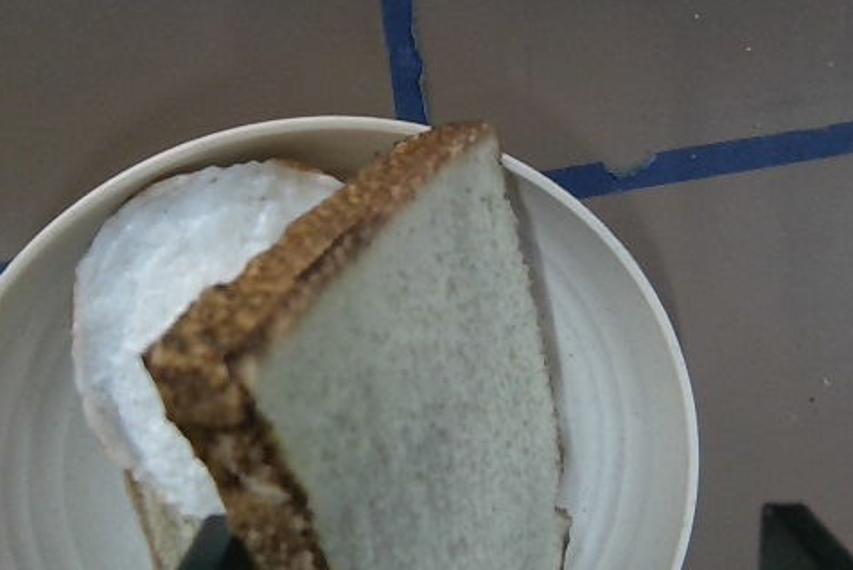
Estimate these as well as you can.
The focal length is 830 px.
**Question:** In a straight line, how far is the plate at (625, 369) from the fingertips (inches)? No need to be exact.
**Answer:** 4 in

**Question:** Is the bread at (397, 423) less than 0.6 in from where the fingers end?
**Answer:** Nope

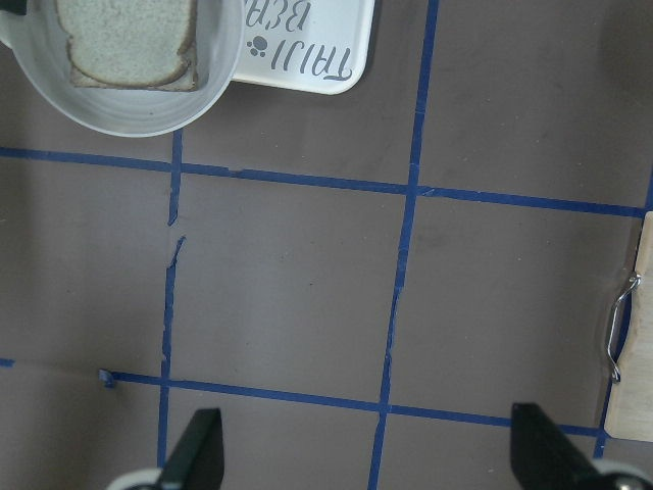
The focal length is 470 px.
**Question:** In a straight line, how far is the plate at (133, 117) from the fingertips (inches)? No need to be exact.
**Answer:** 14 in

